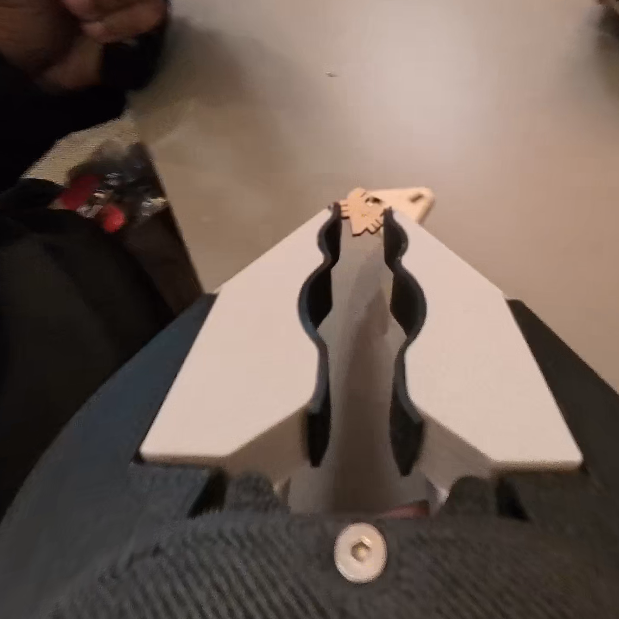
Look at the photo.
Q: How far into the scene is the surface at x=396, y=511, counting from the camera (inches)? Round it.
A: Estimated at 6 in.
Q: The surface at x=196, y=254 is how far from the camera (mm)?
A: The depth is 209 mm.
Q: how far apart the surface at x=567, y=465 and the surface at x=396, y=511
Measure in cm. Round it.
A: Approximately 10 cm.
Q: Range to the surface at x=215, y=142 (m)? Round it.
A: 0.22 m or so.
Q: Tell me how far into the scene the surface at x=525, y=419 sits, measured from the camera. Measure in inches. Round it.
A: The surface at x=525, y=419 sits about 3 in away.
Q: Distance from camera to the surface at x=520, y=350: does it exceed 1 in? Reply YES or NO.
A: YES
